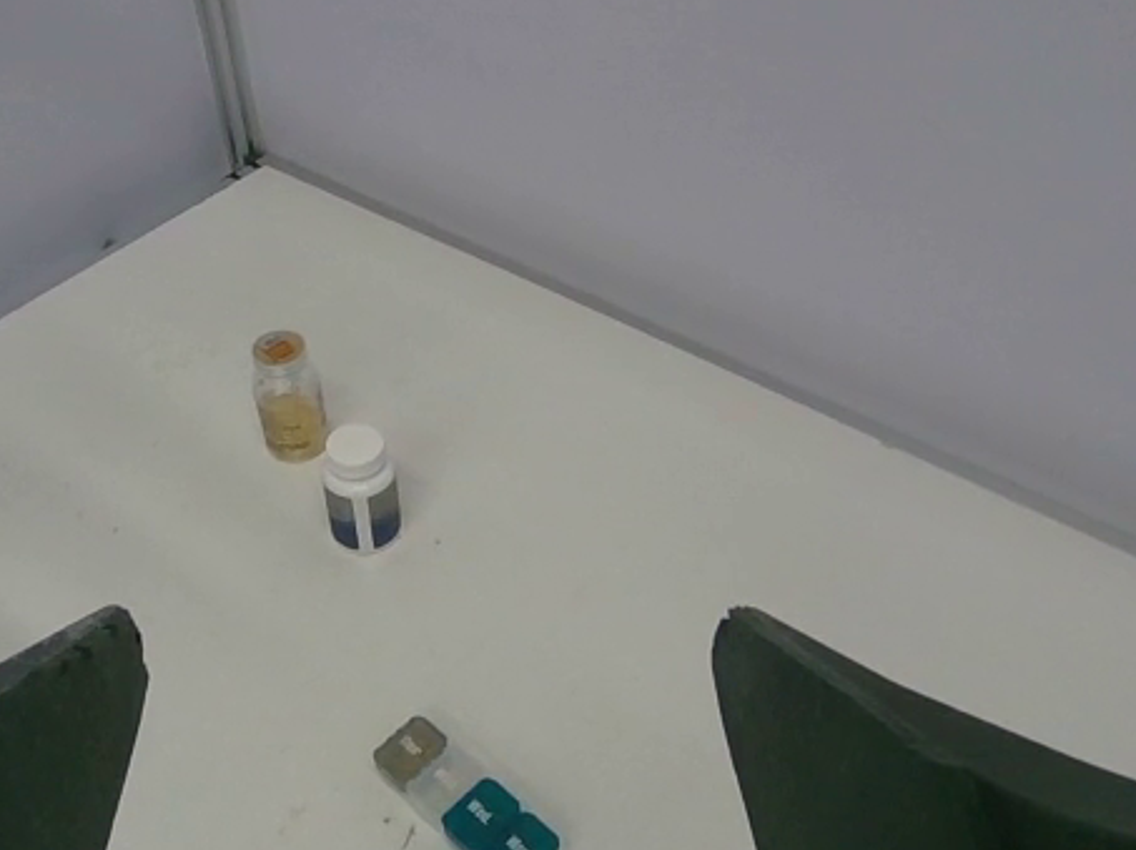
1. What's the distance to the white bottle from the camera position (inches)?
~25.2 inches
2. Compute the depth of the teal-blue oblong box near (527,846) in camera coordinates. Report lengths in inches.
~20.6 inches
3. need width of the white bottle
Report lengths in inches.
~1.8 inches
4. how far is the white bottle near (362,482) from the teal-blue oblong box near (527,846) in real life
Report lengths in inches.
~9.9 inches
